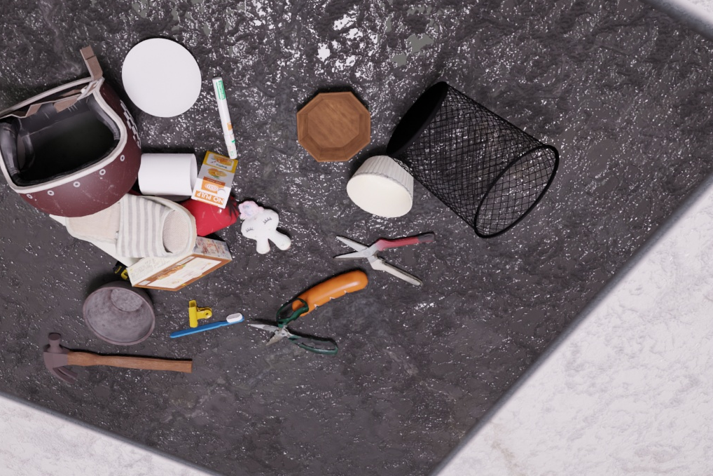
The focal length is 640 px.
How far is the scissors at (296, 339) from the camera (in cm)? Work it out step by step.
Edge pixels: (292, 299), (333, 354)
Physical size parallel to the image plane ≈ 13.9 cm
Size in the image = sqrt((333 - 292)^2 + (354 - 299)^2) = 69 px
Distance = focal length * physical size / size in the image = 640 * 13.9 / 69 = 128.9 cm
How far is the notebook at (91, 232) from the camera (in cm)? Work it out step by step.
Edge pixels: (50, 216), (120, 201)
Physical size parallel to the image plane ≈ 13.5 cm
Size in the image = sqrt((120 - 50)^2 + (216 - 201)^2) = 72 px
Distance = focal length * physical size / size in the image = 640 * 13.5 / 72 = 120.0 cm
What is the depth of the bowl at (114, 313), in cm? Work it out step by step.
Edge pixels: (82, 313), (154, 313)
Physical size parallel to the image plane ≈ 14.7 cm
Size in the image = 154 - 82 = 72 px
Distance = focal length * physical size / size in the image = 640 * 14.7 / 72 = 130.7 cm
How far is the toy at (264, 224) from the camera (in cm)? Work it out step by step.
Edge pixels: (243, 201), (268, 252)
Physical size parallel to the image plane ≈ 10.6 cm
Size in the image = sqrt((268 - 243)^2 + (252 - 201)^2) = 57 px
Distance = focal length * physical size / size in the image = 640 * 10.6 / 57 = 119.0 cm
